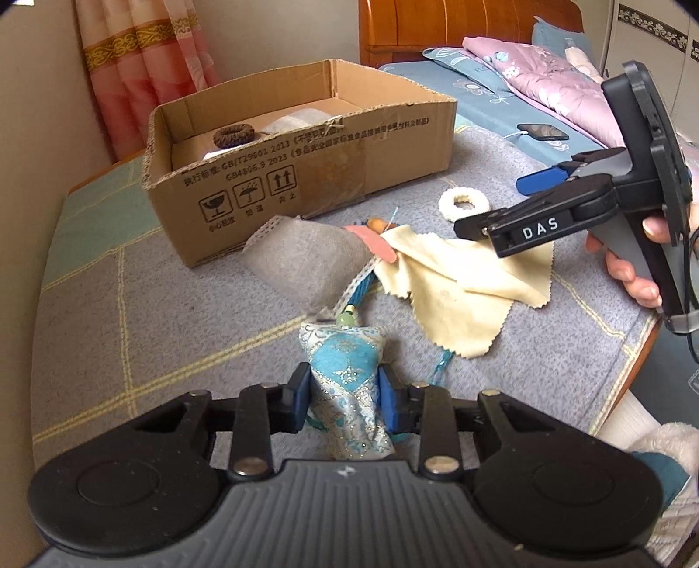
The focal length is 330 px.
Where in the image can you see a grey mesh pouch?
[302,258]

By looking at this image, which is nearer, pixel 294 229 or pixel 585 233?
pixel 294 229

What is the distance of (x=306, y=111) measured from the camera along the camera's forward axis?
30.9 centimetres

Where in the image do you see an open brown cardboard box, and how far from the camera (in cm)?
(306, 175), 21.5 cm

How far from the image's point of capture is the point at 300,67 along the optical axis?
0.355 m

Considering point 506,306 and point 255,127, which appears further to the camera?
point 255,127

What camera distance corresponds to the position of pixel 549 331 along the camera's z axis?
179 mm

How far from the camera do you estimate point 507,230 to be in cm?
16.1

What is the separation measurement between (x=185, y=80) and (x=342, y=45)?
752 mm

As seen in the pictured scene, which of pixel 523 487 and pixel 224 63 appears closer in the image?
pixel 523 487

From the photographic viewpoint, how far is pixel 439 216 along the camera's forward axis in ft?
0.817

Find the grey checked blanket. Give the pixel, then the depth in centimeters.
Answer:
(175, 306), 20.2 centimeters

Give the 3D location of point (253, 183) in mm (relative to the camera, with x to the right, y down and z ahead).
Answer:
(-60, -72, 197)

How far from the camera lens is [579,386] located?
15.2 cm

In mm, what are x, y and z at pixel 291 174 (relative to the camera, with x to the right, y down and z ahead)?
(-37, -81, 208)

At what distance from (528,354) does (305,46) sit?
131.1cm

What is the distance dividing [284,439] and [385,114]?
21.6 centimetres

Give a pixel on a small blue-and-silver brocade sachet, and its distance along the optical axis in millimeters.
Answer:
(345, 367), 129 millimeters

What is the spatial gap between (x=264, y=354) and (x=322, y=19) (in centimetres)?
132.0

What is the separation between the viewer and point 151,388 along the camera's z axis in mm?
165

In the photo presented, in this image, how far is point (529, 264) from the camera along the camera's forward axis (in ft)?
0.677
